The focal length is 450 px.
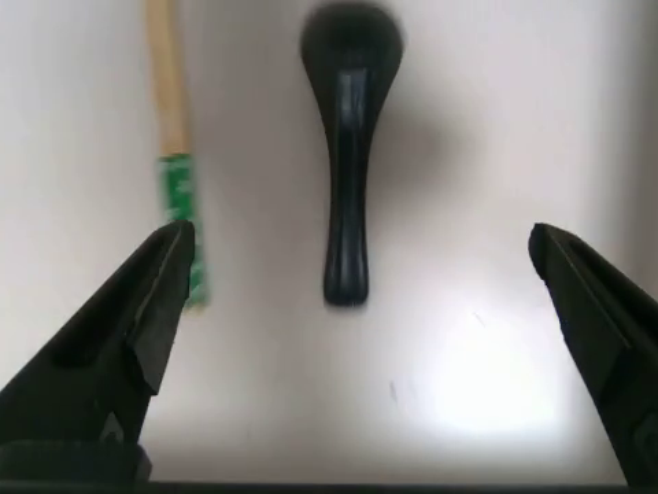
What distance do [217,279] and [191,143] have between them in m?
0.072

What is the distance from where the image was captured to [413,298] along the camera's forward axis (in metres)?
0.229

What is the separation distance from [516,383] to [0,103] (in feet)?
0.956

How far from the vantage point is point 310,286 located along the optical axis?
0.239 m

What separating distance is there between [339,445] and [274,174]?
0.151 m

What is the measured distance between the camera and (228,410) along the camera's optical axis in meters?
0.241

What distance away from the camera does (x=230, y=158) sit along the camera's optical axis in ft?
0.731

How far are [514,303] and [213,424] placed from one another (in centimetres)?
17.3

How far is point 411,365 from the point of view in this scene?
0.227m

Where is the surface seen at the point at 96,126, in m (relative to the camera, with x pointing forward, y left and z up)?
(0.225, 0.119, 0.062)

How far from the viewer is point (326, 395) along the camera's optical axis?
9.21 inches

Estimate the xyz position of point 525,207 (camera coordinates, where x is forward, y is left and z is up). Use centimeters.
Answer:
(22.1, -9.9, 2.0)

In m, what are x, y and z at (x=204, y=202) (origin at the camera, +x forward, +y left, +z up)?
(0.232, 0.065, 0.023)

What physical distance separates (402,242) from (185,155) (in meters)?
0.119

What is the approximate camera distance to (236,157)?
0.726 feet

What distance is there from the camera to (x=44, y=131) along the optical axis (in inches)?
8.83

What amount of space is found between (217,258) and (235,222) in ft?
0.071

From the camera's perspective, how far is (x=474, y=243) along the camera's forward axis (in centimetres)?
22.0
